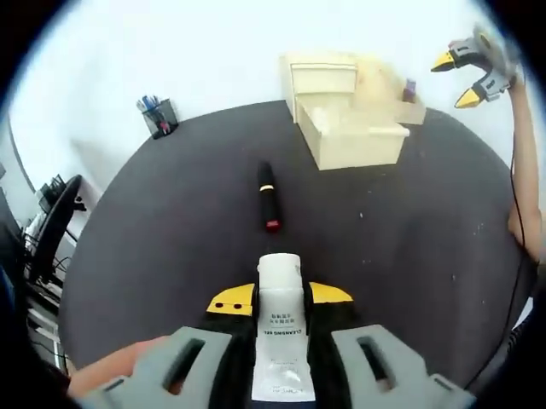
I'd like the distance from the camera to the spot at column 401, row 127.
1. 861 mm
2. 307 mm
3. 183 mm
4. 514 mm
3.
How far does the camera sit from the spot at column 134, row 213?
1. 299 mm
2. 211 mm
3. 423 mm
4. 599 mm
2.
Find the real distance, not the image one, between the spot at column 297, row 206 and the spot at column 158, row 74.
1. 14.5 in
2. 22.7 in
2.
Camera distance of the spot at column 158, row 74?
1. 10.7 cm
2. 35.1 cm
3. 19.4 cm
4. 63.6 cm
2.
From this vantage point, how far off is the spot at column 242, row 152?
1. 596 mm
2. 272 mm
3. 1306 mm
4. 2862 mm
2.
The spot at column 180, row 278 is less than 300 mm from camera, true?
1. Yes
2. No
1.
